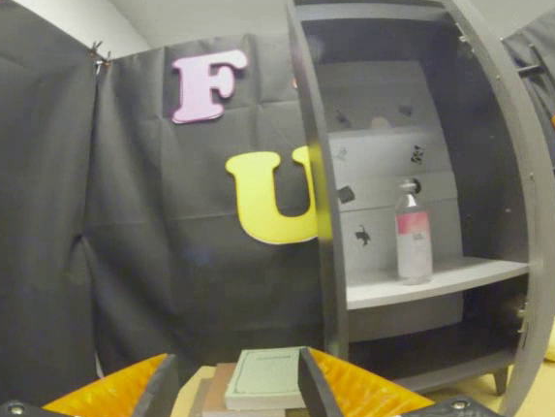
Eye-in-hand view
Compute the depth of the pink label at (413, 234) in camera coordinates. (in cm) approximately 52.1 centimeters
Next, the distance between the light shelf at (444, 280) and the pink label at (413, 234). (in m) approximately 0.125 meters
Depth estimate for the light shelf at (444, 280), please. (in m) approximately 0.513 meters
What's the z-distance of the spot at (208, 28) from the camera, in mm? approximately 2511 millimeters
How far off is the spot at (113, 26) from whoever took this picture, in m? approximately 1.864 meters
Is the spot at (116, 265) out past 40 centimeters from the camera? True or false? true
